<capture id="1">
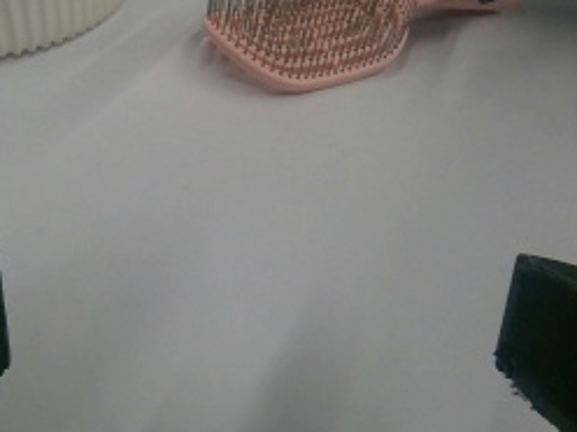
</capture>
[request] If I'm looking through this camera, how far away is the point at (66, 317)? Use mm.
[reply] 153 millimeters
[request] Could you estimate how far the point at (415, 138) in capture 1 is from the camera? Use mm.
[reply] 257 millimeters
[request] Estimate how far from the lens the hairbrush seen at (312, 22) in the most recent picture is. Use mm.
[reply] 286 millimeters
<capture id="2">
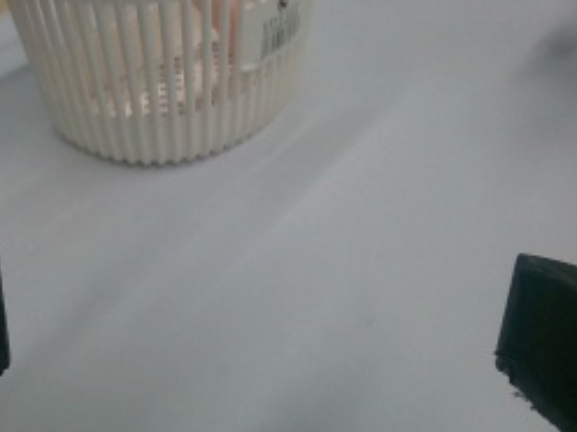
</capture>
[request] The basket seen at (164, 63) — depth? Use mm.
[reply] 202 millimeters
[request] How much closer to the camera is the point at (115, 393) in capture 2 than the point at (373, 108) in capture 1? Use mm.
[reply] 101 millimeters
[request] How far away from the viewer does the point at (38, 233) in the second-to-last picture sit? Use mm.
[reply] 172 millimeters
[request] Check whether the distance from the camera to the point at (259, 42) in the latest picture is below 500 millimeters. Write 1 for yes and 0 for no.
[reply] 1
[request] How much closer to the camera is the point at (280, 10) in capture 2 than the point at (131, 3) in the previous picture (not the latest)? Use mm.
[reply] 64 millimeters
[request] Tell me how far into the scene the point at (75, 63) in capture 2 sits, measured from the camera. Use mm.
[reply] 201 millimeters
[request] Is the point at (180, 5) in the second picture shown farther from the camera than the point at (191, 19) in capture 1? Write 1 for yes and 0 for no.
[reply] 0
